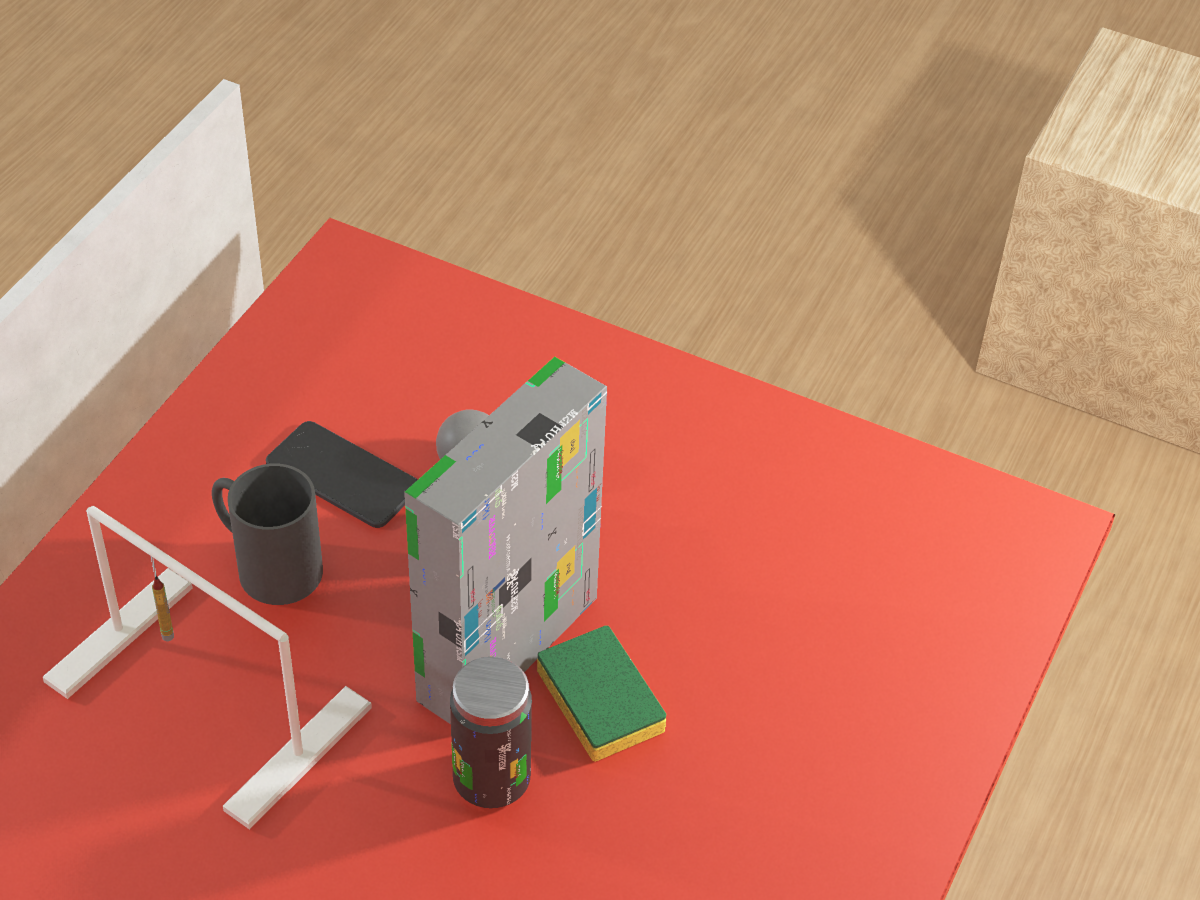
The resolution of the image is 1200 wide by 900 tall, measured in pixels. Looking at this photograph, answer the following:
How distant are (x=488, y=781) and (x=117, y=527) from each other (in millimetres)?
383

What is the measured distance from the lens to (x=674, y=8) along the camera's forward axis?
3.891 metres

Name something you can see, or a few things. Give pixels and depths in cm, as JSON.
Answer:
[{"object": "phone", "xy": [345, 473], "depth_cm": 208.8}, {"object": "sponge", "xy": [601, 693], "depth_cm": 189.9}]

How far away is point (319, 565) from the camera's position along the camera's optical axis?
199.2 cm

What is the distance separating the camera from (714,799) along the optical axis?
1.860m

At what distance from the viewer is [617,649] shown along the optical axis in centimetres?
193.2

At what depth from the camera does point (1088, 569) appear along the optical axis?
6.716ft

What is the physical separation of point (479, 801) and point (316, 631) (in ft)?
0.813

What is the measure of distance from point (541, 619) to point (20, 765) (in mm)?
475

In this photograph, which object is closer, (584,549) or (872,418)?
(584,549)

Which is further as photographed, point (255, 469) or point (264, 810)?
point (255, 469)

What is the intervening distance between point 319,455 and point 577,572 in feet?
1.068

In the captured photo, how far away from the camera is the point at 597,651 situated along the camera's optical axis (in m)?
1.930

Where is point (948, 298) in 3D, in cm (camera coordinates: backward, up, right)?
(-340.2, 24.3, 55.8)

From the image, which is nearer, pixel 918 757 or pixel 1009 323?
pixel 918 757

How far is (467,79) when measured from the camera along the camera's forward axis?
373.4cm

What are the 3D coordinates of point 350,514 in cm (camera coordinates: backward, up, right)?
(-206.1, -6.3, -24.2)

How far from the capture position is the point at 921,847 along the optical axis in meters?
1.835
